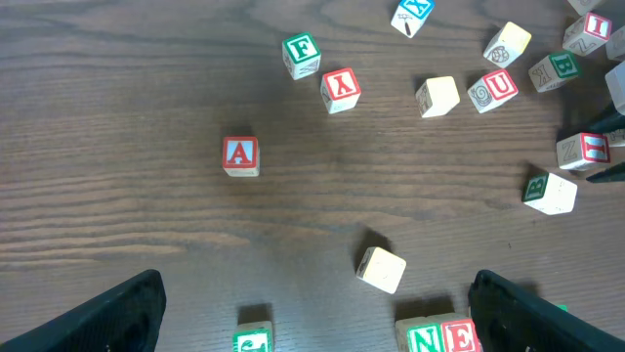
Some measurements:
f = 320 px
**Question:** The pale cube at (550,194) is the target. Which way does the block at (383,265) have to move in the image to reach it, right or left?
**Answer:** right

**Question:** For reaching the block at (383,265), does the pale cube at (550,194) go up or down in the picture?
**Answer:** down

